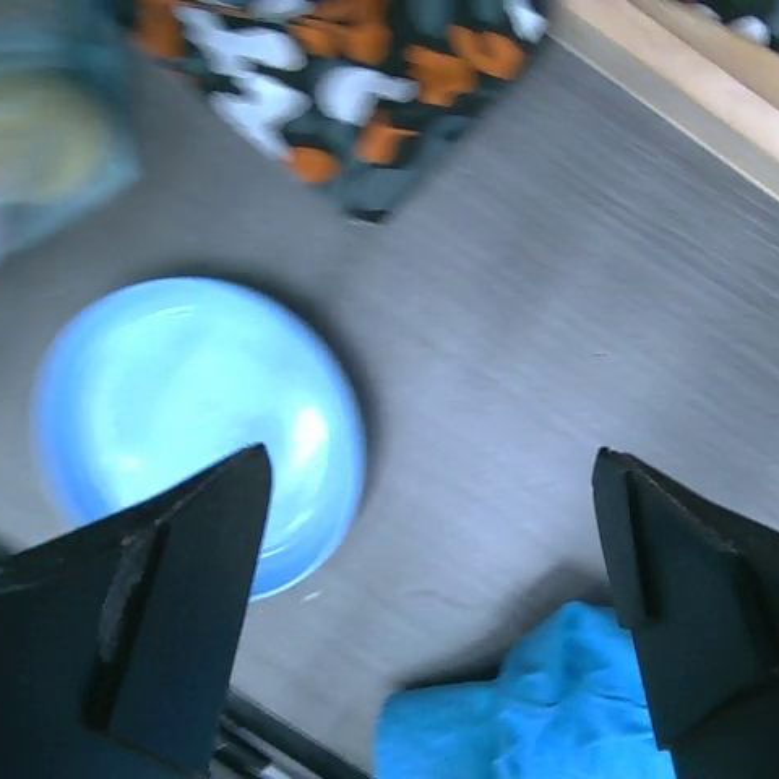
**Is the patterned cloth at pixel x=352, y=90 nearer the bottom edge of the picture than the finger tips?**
No.

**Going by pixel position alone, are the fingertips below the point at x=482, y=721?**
No.

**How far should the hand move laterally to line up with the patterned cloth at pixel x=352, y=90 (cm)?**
4.8 cm left, roughly.

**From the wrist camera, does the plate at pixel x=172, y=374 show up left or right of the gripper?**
From what I can see, left.

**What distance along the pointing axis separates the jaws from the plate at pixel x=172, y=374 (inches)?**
6.7 in or so.

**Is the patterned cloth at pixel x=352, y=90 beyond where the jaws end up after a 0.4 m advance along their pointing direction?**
no

